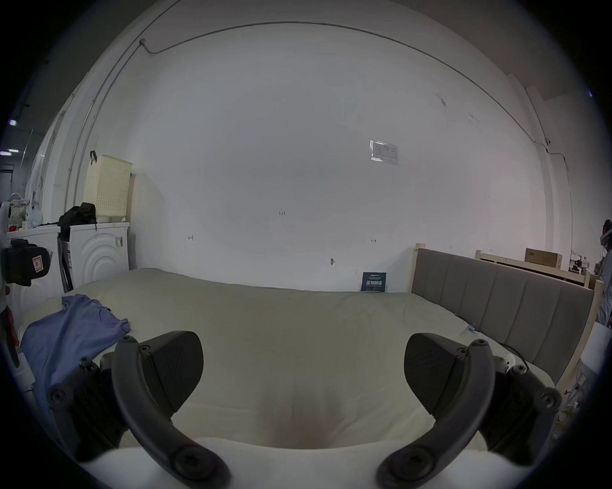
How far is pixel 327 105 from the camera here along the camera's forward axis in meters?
1.046

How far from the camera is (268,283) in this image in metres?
1.140

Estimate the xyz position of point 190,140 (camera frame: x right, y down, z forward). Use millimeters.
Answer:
(-859, -778, 1018)

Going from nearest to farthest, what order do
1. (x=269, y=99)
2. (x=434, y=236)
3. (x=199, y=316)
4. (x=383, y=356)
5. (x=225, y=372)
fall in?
(x=225, y=372), (x=383, y=356), (x=199, y=316), (x=269, y=99), (x=434, y=236)

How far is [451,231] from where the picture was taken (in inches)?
46.30

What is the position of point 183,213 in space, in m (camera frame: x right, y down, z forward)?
(-0.862, -0.219, 1.073)

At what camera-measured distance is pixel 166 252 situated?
109.0 cm

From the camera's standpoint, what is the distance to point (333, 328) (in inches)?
25.50

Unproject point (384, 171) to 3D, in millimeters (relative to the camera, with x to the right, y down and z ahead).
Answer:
(539, -506, 1113)

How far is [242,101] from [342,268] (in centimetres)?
141.0

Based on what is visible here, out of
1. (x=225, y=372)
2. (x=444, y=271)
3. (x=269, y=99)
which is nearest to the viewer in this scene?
(x=225, y=372)

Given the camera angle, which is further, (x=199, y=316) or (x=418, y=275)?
(x=418, y=275)

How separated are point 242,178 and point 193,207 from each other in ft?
1.317

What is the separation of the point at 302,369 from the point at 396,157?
1.362 m

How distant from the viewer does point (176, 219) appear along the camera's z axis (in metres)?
1.073

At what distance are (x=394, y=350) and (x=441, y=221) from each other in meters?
1.160

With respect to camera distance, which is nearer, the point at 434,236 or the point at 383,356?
the point at 383,356

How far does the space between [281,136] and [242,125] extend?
0.986 ft

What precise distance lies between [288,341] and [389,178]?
115.6cm

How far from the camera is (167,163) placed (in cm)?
102.6

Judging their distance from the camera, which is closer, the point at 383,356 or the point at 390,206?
the point at 383,356

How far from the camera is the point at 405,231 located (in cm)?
115.7

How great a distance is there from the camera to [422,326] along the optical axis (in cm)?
60.5
